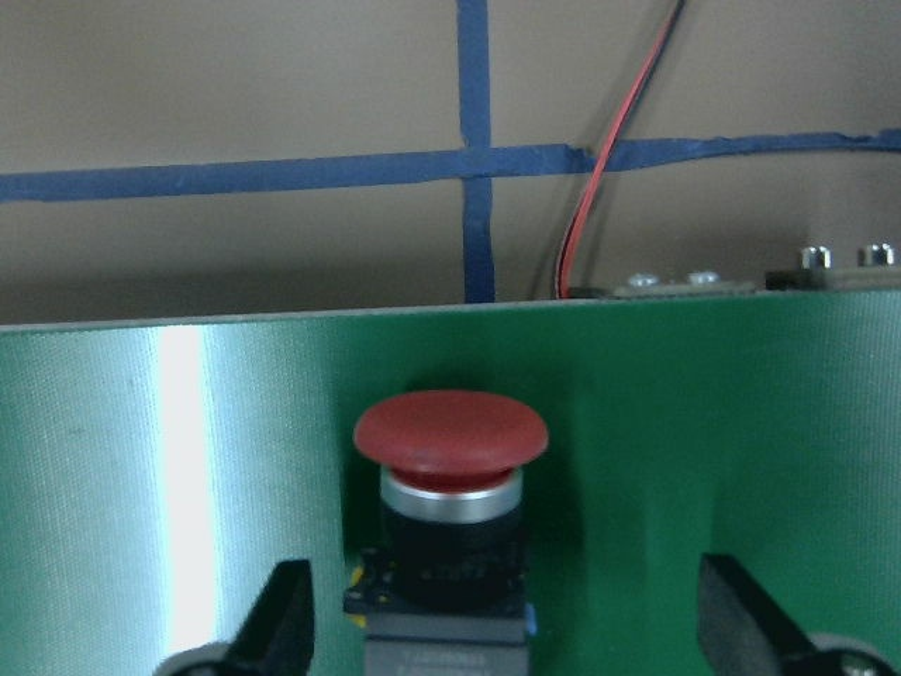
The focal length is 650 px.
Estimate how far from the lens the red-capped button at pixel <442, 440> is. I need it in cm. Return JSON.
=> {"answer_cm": 13}
